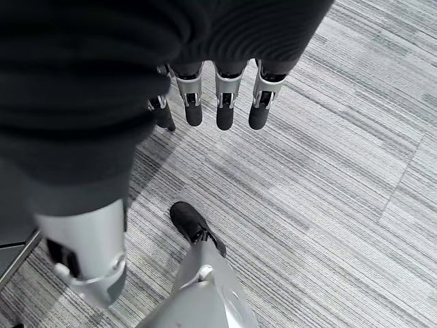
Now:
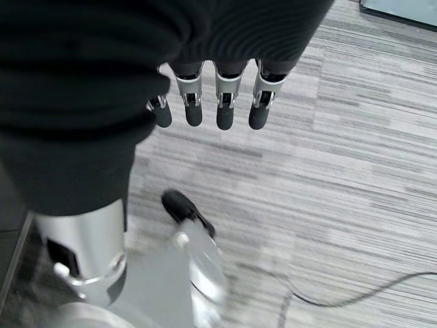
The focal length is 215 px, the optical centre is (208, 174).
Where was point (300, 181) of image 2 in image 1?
[341, 276]
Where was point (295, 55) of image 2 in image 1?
on the gripper
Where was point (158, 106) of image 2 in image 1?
on the gripper
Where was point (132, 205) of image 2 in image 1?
[150, 226]
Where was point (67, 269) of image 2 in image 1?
on the gripper
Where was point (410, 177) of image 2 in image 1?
out of view
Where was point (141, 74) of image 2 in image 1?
on the gripper
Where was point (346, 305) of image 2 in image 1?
out of view
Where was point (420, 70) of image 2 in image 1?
out of view
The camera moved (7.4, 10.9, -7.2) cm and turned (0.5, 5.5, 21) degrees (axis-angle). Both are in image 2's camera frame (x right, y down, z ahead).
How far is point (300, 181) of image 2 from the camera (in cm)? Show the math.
Match in image 1: (341, 276)
Lens distortion: small
Without the rotation = (341, 276) rotated by (-0.5, -5.5, -21) degrees = (341, 224)
Shift in y = 224 - 181 = 43 px
Pixels from centre = 224 - 174 = 50 px
Depth = (focal length · move down - pixels from centre · move ahead) / shift = (215 · 10.9 - 50 · (-7.2)) / 43 = (2343.5 - (-360)) / 43 = 2703.5 / 43 = 62.9 cm
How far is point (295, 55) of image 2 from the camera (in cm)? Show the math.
Match in image 1: it moves with the camera, so can't triangulate
Estimated depth ≈ 9.3 cm
